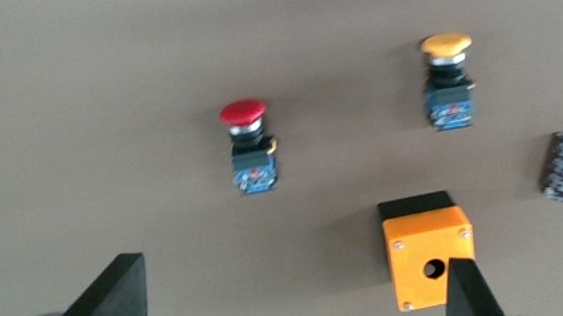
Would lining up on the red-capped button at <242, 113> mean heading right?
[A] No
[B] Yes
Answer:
A
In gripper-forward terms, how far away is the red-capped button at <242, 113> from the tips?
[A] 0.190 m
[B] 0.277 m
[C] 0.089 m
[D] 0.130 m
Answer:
B
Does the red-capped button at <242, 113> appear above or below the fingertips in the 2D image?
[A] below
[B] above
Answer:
B
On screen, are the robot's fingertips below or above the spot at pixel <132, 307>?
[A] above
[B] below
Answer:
A
